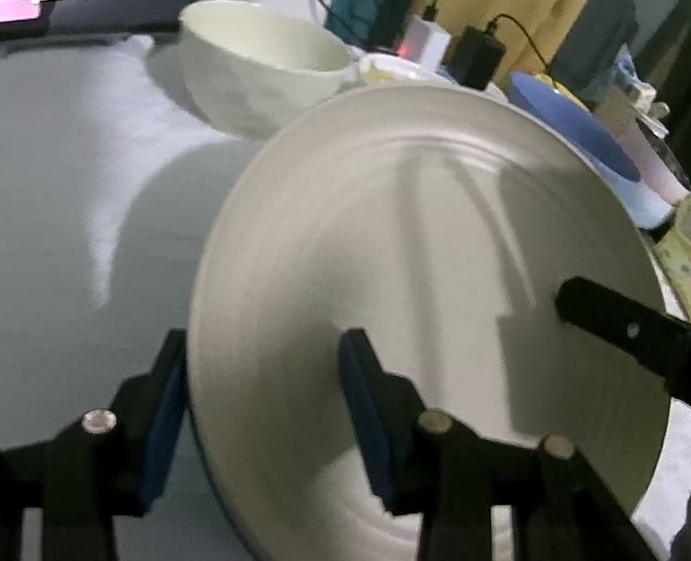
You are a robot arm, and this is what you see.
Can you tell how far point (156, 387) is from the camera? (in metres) 0.087m.
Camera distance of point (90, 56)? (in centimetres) 25.5cm.
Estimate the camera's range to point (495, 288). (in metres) 0.166m.
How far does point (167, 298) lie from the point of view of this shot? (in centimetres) 17.5cm.
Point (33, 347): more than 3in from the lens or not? Yes.
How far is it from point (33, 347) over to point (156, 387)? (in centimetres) 9.1cm.
